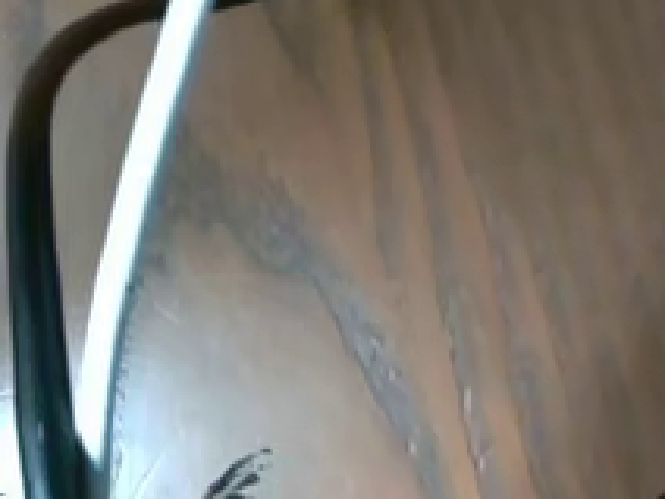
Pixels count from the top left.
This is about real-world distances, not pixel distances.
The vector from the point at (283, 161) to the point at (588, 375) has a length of 7.2 centimetres.
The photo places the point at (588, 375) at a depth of 20.8 centimetres.
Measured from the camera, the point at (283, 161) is 21.8 centimetres away.
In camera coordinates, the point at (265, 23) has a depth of 22.1 centimetres.
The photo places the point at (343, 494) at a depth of 21.1 centimetres.
